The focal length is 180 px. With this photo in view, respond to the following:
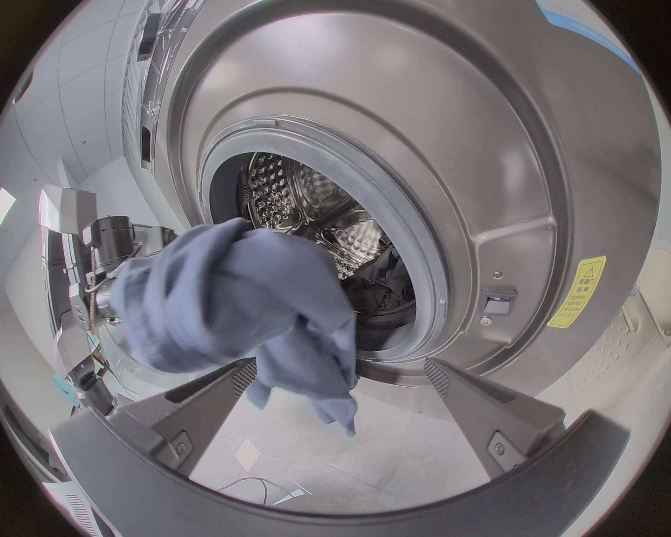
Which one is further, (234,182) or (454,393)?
(234,182)

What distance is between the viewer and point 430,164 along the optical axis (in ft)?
0.21

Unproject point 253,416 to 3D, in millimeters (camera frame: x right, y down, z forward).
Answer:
(-305, 545, 514)

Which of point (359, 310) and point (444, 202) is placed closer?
point (444, 202)

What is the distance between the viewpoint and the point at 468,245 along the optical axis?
0.256ft

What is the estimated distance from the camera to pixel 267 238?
0.11m

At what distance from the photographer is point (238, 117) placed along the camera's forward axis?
9.0cm

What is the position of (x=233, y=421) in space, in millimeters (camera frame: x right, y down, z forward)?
(-399, 595, 508)

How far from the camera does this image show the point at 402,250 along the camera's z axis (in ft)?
0.32

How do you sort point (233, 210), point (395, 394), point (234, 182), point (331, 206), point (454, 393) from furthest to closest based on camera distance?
1. point (331, 206)
2. point (395, 394)
3. point (233, 210)
4. point (234, 182)
5. point (454, 393)

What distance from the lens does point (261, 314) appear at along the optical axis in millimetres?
108

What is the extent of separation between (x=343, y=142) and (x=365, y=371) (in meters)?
0.32

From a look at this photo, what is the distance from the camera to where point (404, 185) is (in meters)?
0.08

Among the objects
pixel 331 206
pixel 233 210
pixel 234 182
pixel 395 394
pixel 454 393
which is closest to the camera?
pixel 454 393

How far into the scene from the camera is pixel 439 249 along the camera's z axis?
0.09 meters

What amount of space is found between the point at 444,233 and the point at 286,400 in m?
0.70

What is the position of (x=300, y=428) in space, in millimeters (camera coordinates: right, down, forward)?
(-113, 500, 443)

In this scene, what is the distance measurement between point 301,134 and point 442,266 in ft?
0.34

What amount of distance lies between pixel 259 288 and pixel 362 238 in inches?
16.56

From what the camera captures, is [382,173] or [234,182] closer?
[382,173]

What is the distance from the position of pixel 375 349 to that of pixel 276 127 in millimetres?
258

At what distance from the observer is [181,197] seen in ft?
0.71

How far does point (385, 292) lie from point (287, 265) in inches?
10.27
